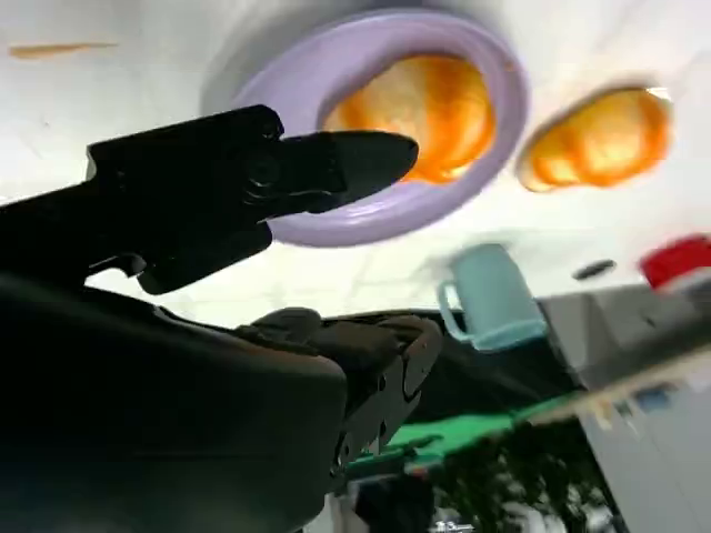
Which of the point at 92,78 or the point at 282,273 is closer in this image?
the point at 92,78

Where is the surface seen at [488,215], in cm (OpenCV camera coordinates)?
(12.5, -5.2, 41.3)

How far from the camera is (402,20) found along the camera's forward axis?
19.8 centimetres

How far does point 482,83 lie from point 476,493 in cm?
429.7

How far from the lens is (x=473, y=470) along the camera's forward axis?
3.940 meters

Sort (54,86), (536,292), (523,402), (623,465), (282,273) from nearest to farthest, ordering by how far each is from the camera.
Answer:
(54,86) < (282,273) < (536,292) < (523,402) < (623,465)

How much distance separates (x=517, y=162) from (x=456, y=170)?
10.7cm

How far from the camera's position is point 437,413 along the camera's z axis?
0.920 meters

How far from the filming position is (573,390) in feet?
3.420

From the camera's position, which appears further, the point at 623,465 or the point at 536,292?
the point at 623,465

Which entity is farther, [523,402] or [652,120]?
[523,402]

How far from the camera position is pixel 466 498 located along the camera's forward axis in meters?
3.838

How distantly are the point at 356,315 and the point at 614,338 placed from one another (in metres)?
1.892

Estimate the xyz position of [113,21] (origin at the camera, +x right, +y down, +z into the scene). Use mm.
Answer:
(-105, -109, 187)

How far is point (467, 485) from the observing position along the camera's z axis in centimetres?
387.8

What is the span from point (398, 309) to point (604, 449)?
246.2cm

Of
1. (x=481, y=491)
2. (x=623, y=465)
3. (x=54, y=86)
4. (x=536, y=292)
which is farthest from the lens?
(x=481, y=491)

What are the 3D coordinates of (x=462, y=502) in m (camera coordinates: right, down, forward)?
(0.944, 2.056, 3.826)

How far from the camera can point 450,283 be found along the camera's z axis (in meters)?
0.477

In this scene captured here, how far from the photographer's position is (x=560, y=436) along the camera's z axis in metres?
3.864

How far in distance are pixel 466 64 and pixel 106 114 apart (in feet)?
0.628

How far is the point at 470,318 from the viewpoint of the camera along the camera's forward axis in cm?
44.9

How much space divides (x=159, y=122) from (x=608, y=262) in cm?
59.0
